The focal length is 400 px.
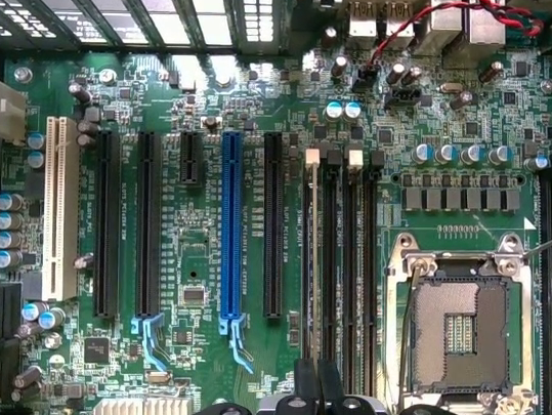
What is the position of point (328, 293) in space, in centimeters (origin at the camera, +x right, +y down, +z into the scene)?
(2.6, 4.3, 20.1)

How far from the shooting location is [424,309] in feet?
0.659

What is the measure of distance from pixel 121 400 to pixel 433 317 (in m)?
0.161

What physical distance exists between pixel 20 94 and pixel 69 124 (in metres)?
0.032

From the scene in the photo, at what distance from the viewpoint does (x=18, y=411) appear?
0.633ft

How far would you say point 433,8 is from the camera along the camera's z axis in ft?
0.537

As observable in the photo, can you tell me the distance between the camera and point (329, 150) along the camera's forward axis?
0.634 ft

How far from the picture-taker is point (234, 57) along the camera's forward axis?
210 mm

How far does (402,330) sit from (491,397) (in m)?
0.057

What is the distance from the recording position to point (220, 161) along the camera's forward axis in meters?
0.206

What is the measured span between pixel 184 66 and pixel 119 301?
0.124 metres

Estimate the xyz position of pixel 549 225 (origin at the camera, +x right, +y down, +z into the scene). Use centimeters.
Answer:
(14.2, 1.0, 20.4)

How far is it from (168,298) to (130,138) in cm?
8.3

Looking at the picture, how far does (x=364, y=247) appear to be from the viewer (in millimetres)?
203

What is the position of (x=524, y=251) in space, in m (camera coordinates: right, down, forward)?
(0.129, 0.023, 0.204)

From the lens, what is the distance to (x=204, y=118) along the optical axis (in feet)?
0.680

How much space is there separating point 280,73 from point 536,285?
173 mm

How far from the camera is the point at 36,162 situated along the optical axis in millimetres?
197
